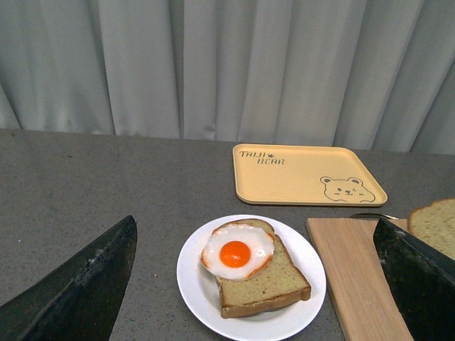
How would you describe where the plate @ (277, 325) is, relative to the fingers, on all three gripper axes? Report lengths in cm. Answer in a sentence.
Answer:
Move 4.8 cm to the right, 24.4 cm down and 11.5 cm forward.
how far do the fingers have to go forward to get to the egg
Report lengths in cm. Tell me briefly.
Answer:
18.8 cm forward.
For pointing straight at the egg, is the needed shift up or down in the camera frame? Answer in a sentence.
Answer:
Shift down.
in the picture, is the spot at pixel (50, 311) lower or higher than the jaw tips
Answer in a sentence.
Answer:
In the picture, the spot at pixel (50, 311) appears lower than the jaw tips.
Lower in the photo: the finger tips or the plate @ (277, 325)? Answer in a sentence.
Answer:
In the photo, the plate @ (277, 325) appears lower than the finger tips.
